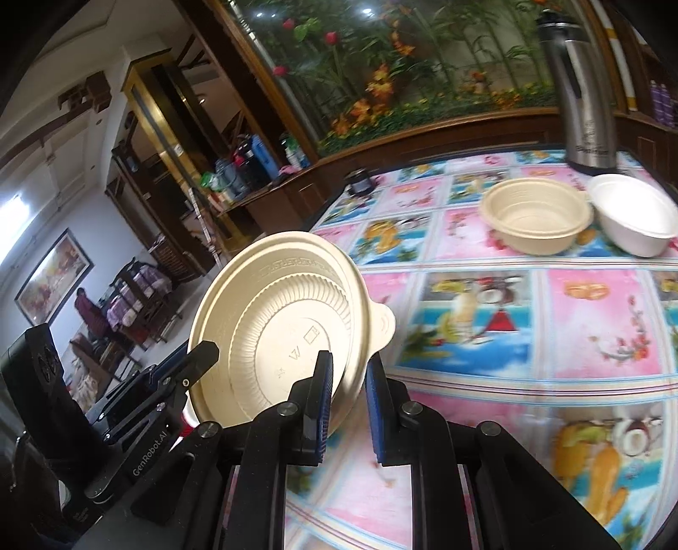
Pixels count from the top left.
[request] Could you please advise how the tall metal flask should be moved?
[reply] Keep it upright and grip it firmly.
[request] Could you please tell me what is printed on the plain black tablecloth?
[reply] It isn't plain black; it's colourful and patterned.
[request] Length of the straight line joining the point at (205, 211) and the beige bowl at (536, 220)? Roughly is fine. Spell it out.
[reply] two hundred forty-one centimetres
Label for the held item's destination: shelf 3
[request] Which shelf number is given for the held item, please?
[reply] Shelf 3
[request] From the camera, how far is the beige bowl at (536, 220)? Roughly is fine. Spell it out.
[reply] twenty-eight centimetres
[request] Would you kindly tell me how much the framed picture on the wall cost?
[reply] I'm sorry, but the photo can't show what the picture cost.
